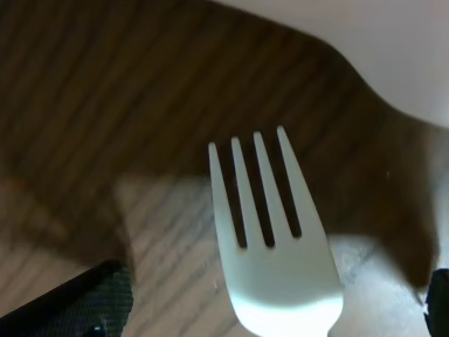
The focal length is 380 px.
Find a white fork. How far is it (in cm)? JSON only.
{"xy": [283, 284], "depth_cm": 9.1}
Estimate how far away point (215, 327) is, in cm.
10.5
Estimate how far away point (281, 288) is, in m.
0.091
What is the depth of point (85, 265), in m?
0.098
